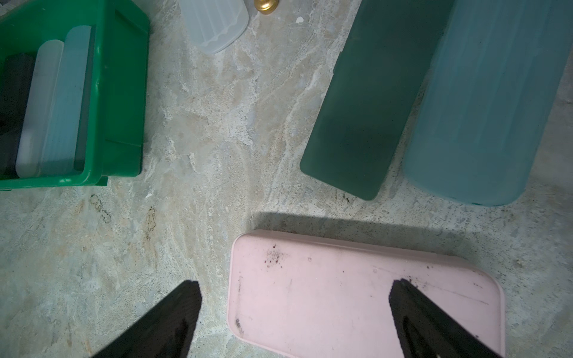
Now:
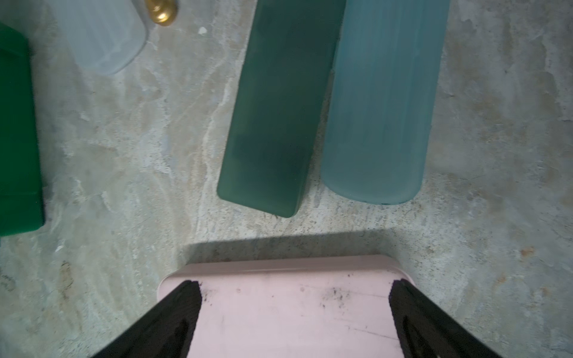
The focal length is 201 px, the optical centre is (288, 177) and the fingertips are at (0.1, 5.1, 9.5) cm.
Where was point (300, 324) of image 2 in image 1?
[368, 304]
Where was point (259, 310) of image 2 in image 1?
[327, 281]
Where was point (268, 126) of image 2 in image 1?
[358, 112]
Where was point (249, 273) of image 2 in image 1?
[322, 245]
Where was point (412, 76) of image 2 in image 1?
[526, 77]
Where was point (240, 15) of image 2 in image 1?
[339, 7]
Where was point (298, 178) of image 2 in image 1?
[383, 165]
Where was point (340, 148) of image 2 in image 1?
[430, 141]
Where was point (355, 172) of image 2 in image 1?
[445, 167]
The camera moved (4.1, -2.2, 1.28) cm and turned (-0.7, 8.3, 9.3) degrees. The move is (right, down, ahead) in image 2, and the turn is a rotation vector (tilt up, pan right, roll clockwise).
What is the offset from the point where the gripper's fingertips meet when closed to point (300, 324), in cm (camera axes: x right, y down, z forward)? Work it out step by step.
In image 1: (368, 304)
Lens distortion: small
With the camera's turn undone = (368, 304) rotated by (0.7, -8.3, -9.3) degrees = (353, 283)
Shift in x = 353 - 300 = 53 px
Pixels from centre = 353 - 288 = 65 px
Depth = (focal length * move right - pixels from centre * move ahead) / shift = (201 * 4.1 - 65 * 1.28) / 53 = (824.1 - 83.2) / 53 = 740.9 / 53 = 14.0 cm
Right of the camera ≈ 0.9 cm
Down from the camera ≈ 9.6 cm
Offset = (right, down, depth) - fingertips = (0.9, 9.6, 14.0) - (0.1, 5.1, 9.5) = (0.8, 4.5, 4.5) cm
Between the fingers? no
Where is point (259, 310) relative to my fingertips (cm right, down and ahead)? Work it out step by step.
In image 1: (327, 281)
Lens distortion: small
With the camera's turn undone = (327, 281) rotated by (0.7, -8.3, -9.3) degrees = (313, 270)
Shift in x = 313 - 259 = 54 px
Pixels from centre = 313 - 288 = 25 px
Depth = (focal length * move right - pixels from centre * move ahead) / shift = (201 * 4.1 - 25 * 1.28) / 54 = (824.1 - 32) / 54 = 792.1 / 54 = 14.7 cm
Right of the camera ≈ -2.1 cm
Down from the camera ≈ 9.1 cm
Offset = (right, down, depth) - fingertips = (-2.1, 9.1, 14.7) - (0.1, 5.1, 9.5) = (-2.2, 4.0, 5.2) cm
Between the fingers? no
